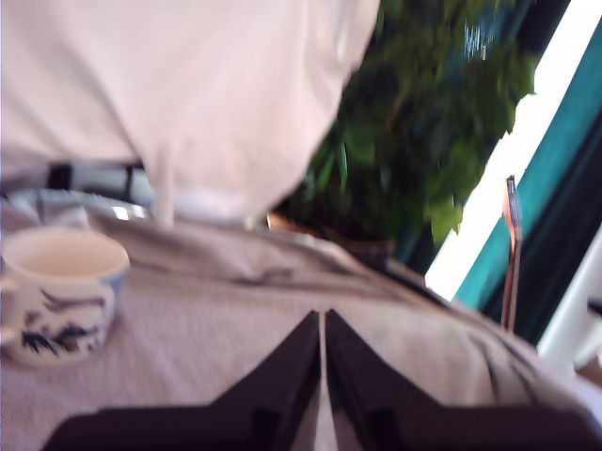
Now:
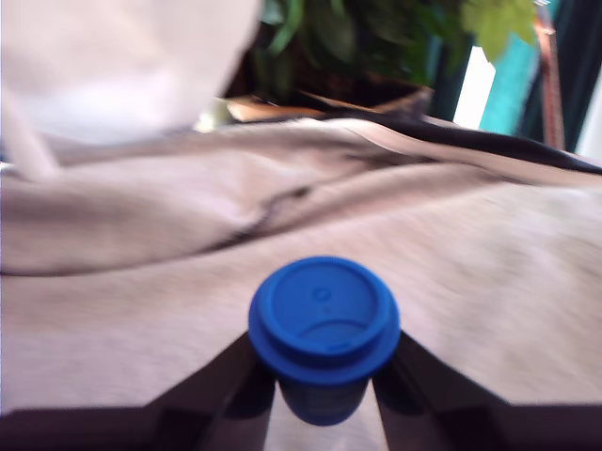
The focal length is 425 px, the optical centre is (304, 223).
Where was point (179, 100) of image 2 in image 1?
[241, 205]
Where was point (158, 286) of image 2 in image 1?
[199, 292]
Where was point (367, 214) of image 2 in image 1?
[320, 296]
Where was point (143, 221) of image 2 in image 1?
[203, 259]
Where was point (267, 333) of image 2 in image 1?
on the gripper
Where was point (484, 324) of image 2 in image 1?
hidden
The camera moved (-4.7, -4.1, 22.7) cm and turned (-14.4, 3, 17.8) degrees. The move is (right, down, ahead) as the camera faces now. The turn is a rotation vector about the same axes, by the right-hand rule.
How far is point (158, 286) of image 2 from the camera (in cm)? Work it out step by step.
In image 1: (199, 292)
Lens distortion: small
Corrected for the turn = (199, 292) rotated by (14.4, -3, -17.8) degrees = (187, 218)
Parallax in y = 218 - 286 = -68 px
Pixels from centre = 218 - 223 = -5 px
Depth = (focal length × move down - pixels from centre × move ahead) / parallax = (425 × (-4.1) - (-5) × 22.7) / (-68) = (-1742.5 - (-113.5)) / (-68) = -1629 / (-68) = 24.0 cm
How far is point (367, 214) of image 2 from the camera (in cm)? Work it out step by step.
In image 1: (320, 296)
Lens distortion: small
Corrected for the turn = (320, 296) rotated by (14.4, -3, -17.8) degrees = (303, 185)
Parallax in x = 303 - 367 = -64 px
Pixels from centre = 303 - 304 = -1 px
Depth = (focal length × move right - pixels from centre × move ahead) / parallax = (425 × (-4.7) - (-1) × 22.7) / (-64) = (-1997.5 - (-22.7)) / (-64) = -1974.8 / (-64) = 30.9 cm
